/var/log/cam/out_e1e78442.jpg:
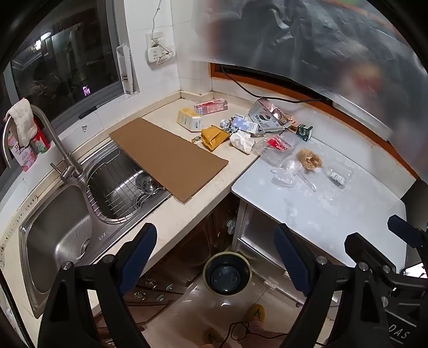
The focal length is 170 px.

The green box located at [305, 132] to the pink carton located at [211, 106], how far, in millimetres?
about 368 mm
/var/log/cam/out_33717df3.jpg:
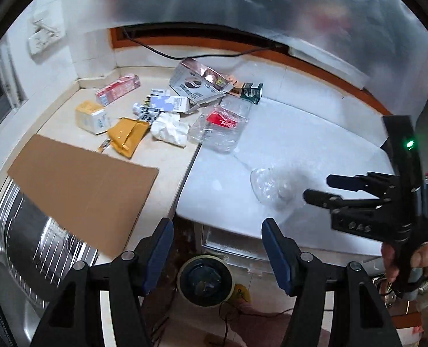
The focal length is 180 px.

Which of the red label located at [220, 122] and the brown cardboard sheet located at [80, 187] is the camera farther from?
the red label
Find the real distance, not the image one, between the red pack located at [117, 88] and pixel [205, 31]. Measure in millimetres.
about 283 mm
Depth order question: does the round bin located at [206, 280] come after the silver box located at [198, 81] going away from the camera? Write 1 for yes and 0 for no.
1
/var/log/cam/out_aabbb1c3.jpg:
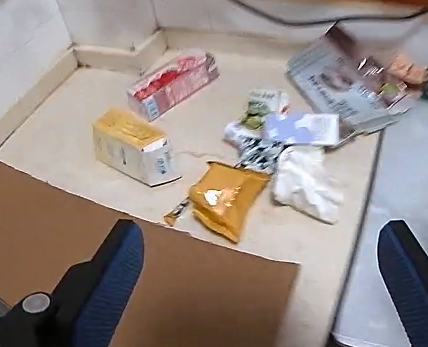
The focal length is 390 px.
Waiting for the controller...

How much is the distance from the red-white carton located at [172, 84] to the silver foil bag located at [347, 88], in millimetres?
about 238 mm
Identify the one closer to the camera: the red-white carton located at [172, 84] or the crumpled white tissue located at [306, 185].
the crumpled white tissue
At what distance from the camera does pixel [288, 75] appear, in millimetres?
about 550 mm
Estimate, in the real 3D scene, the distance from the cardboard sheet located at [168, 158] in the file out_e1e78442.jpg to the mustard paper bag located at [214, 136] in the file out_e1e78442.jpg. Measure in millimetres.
about 141 mm
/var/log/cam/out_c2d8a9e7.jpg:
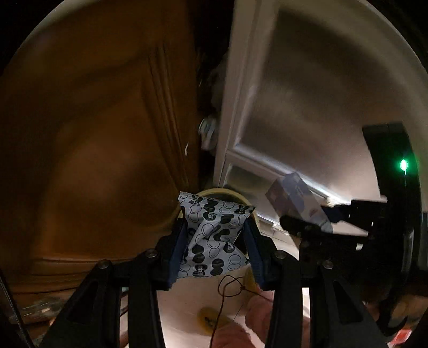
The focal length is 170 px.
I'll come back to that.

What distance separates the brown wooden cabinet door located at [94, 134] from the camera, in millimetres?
about 93 mm
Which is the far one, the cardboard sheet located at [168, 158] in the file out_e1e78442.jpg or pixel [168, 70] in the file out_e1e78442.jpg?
pixel [168, 70] in the file out_e1e78442.jpg
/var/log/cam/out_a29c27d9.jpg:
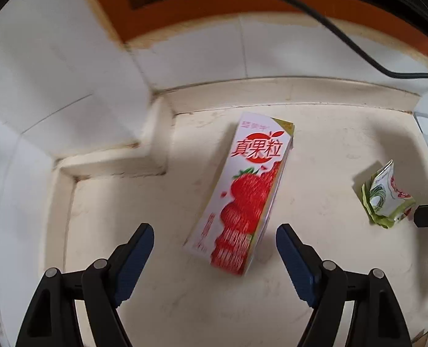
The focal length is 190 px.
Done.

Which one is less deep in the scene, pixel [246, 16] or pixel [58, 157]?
pixel [246, 16]
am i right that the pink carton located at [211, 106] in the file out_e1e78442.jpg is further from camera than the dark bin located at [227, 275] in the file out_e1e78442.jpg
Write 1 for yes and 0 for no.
0
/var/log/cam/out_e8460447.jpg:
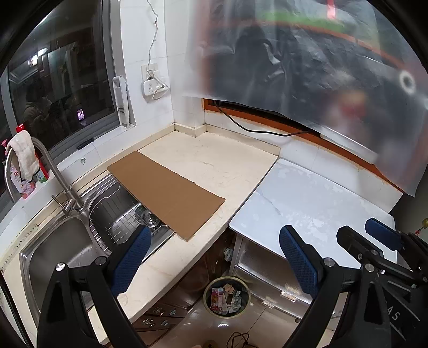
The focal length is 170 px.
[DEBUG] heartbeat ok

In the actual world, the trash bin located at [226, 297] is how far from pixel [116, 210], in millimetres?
about 712 mm
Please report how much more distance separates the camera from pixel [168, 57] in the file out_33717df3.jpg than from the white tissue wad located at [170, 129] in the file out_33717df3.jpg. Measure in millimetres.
about 85 mm
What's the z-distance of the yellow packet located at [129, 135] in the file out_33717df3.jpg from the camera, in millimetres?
about 291 mm
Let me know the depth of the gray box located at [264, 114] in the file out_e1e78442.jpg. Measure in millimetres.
about 551 mm
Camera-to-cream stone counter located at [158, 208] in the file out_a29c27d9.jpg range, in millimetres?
about 179 mm
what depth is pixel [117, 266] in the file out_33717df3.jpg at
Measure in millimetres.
about 65 mm
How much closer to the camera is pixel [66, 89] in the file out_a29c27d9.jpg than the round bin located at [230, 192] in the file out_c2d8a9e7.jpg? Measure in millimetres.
363 mm
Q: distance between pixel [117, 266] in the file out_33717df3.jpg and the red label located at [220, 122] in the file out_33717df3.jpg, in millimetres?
about 310 mm
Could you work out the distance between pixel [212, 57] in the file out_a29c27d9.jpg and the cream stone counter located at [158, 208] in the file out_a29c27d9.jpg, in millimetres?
about 163 mm
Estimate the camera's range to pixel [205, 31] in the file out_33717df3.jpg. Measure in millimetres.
about 357 mm
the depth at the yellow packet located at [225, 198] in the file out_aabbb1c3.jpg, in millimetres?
about 373 mm
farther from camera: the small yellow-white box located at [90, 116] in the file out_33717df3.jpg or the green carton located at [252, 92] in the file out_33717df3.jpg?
the green carton
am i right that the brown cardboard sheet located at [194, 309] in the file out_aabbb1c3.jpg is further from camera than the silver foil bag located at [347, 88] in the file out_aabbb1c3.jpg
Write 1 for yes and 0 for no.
0
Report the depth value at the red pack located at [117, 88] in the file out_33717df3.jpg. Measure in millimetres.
about 395 mm
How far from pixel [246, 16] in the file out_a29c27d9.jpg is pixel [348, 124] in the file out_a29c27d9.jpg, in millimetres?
about 159 mm
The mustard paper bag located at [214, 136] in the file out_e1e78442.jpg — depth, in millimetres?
about 452 mm
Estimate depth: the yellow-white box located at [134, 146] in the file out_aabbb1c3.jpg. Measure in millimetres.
about 428 mm
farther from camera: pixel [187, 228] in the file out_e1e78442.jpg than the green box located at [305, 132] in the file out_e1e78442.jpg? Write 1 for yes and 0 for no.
0
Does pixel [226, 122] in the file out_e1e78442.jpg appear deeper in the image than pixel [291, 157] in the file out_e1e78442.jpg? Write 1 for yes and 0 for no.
1
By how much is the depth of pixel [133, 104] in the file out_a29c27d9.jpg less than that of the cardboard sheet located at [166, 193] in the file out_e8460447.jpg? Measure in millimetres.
327 mm
